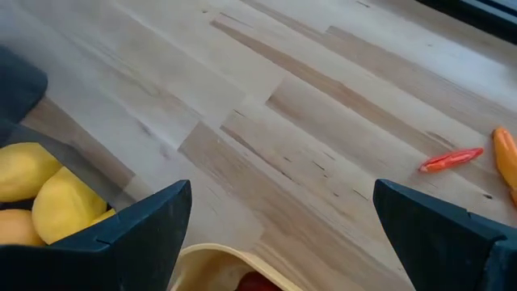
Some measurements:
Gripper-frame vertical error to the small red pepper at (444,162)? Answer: 36 mm down
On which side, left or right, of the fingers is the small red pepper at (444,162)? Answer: Right
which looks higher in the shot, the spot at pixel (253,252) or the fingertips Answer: The fingertips
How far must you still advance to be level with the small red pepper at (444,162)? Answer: 111 mm
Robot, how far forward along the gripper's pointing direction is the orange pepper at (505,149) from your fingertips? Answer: 111 mm
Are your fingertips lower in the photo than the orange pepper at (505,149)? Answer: Yes
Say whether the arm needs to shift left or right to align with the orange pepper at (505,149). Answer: Right
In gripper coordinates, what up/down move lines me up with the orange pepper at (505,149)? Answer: 24 mm down
